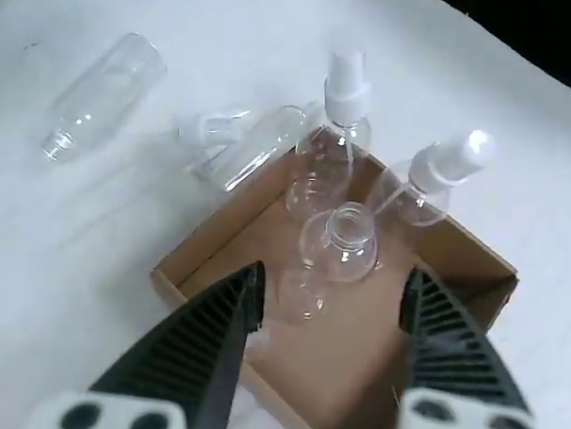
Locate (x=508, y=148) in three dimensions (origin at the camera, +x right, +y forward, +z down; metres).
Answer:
(0.195, 0.379, -0.058)

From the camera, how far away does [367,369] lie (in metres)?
0.282

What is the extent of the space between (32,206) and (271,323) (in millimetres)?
188

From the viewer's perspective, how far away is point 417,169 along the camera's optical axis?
0.677 ft

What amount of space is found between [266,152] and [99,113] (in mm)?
139

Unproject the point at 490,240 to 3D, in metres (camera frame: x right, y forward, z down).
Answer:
(0.158, 0.333, 0.020)

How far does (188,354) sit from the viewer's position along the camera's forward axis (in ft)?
0.304

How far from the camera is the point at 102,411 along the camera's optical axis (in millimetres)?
73

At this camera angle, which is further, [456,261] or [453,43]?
[453,43]

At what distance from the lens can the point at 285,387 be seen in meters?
0.271

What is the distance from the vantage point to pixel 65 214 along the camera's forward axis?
11.94 inches

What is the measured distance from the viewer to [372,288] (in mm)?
305

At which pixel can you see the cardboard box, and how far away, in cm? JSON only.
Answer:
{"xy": [360, 354], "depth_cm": 28.5}

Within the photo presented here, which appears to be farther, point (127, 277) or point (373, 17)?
point (373, 17)

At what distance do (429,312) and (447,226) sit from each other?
18.6cm

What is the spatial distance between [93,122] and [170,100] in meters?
0.064

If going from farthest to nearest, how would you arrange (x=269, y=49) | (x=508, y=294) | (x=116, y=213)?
(x=269, y=49) > (x=116, y=213) > (x=508, y=294)

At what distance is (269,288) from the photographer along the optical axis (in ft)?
0.972
